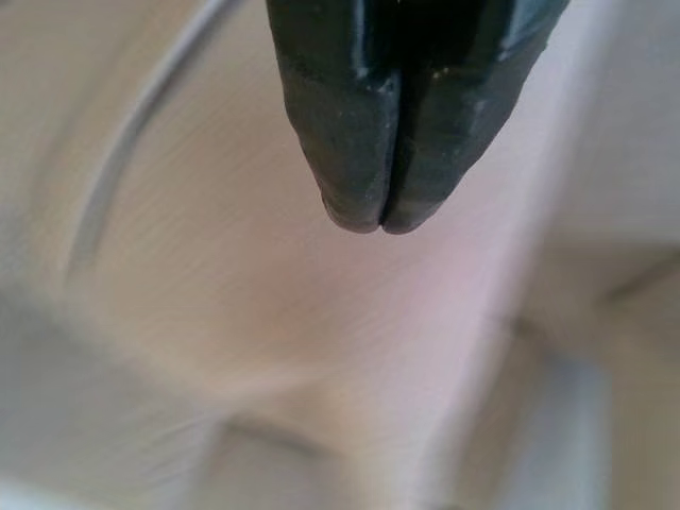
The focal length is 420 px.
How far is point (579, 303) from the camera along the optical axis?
36.58 inches

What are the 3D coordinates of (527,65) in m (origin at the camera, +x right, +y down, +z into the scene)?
(0.026, -0.027, 0.058)

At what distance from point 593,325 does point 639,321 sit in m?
0.094

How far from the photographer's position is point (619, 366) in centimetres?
88.1

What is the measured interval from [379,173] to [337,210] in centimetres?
1.6

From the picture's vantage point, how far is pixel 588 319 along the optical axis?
3.105ft

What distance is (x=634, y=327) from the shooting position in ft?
2.862

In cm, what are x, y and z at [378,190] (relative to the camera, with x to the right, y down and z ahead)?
(0.7, -1.2, 7.2)

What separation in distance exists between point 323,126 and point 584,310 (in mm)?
1046

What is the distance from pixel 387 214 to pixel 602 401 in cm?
103.7

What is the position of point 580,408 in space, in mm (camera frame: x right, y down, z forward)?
(523, 318, 899)

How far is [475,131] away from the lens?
0.060 metres

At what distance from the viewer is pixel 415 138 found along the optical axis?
62 millimetres

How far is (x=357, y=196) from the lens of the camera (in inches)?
2.87

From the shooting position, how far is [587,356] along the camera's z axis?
3.021ft

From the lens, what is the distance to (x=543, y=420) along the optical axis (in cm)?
88.6

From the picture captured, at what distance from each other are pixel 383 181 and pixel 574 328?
3.329 feet

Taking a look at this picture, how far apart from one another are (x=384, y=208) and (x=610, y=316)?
1039 millimetres
